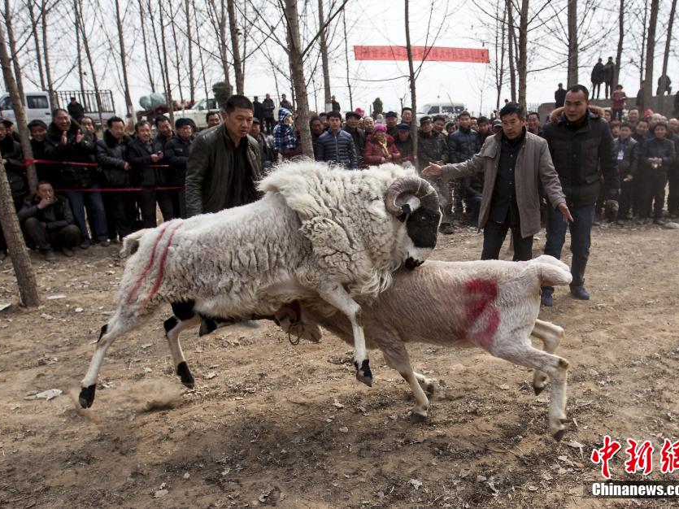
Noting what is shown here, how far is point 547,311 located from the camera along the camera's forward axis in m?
6.19

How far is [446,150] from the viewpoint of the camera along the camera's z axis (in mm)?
11231

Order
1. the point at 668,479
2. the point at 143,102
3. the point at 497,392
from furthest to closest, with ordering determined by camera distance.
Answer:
the point at 143,102, the point at 497,392, the point at 668,479

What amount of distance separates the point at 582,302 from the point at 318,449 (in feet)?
14.6

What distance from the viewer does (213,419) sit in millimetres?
4223

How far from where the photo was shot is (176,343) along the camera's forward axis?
439 cm

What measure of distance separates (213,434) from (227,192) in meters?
2.30

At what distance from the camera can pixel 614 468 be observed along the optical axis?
3.38 meters

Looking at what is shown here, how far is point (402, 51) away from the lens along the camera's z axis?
1361cm

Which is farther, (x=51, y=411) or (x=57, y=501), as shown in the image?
(x=51, y=411)

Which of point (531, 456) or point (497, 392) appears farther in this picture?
point (497, 392)

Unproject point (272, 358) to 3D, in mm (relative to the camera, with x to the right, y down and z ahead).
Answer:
(-729, 1136, 5325)

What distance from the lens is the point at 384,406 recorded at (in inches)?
170

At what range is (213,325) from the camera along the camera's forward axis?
4251mm

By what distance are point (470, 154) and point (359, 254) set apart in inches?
329

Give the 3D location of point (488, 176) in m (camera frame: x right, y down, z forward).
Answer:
(1.84, -0.97, 5.94)

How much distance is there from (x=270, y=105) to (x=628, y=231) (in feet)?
39.4

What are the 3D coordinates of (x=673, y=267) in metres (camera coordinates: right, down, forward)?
(5.40, 0.20, 7.71)

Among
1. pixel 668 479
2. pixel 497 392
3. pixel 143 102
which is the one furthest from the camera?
pixel 143 102

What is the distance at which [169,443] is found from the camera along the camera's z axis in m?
3.93

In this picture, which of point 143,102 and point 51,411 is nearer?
point 51,411

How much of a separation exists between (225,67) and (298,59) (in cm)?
772

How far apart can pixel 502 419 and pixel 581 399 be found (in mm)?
785
